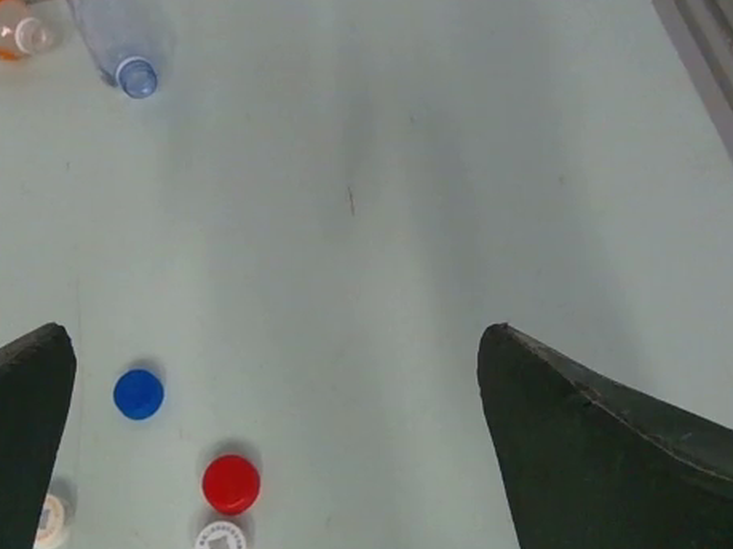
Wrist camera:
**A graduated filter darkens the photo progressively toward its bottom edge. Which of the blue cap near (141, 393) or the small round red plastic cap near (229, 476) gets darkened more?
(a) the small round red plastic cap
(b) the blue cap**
a

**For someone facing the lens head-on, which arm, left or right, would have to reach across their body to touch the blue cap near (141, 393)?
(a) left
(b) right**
a

